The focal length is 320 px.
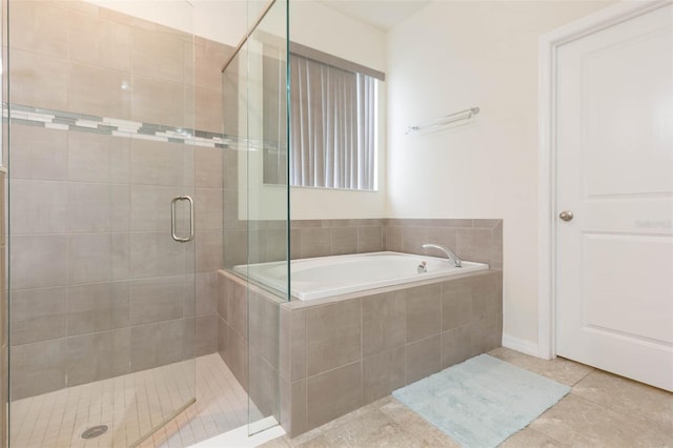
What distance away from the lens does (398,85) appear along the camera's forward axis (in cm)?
297

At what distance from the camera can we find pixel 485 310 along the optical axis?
6.77 feet

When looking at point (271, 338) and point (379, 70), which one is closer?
point (271, 338)

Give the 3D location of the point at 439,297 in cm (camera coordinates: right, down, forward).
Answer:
(57, 40, 179)

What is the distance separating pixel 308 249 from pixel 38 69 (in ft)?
6.18

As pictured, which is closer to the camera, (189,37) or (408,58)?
(189,37)

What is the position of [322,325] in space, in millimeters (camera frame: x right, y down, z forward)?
(-59, 423, 1354)

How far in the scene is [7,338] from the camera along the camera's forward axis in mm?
1052

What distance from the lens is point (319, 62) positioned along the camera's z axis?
274cm

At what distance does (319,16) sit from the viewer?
271cm

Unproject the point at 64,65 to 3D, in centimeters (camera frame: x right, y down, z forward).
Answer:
(-141, -82, 168)

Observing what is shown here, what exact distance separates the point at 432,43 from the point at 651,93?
153 centimetres

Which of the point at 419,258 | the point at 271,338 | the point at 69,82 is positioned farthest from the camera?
the point at 419,258

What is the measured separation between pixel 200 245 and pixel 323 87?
1.63m

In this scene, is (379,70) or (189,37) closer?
(189,37)

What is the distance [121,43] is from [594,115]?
268cm

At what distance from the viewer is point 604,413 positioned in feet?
4.60

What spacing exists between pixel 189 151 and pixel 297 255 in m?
1.07

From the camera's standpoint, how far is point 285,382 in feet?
4.27

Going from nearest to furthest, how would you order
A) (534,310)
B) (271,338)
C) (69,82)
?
(271,338), (69,82), (534,310)

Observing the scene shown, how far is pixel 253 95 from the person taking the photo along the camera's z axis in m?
1.85

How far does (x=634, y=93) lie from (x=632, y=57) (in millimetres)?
185

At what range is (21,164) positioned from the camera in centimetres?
161
